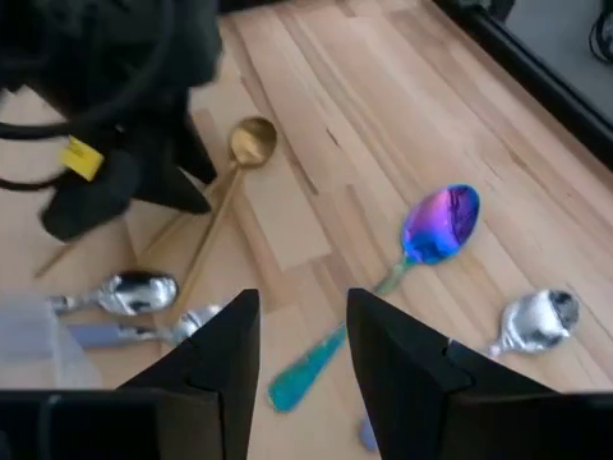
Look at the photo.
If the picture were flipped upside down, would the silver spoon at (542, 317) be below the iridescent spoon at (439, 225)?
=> no
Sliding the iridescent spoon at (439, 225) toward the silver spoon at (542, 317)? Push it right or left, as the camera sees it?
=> right
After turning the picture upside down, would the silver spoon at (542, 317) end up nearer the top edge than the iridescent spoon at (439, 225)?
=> yes
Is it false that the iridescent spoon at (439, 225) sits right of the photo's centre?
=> no
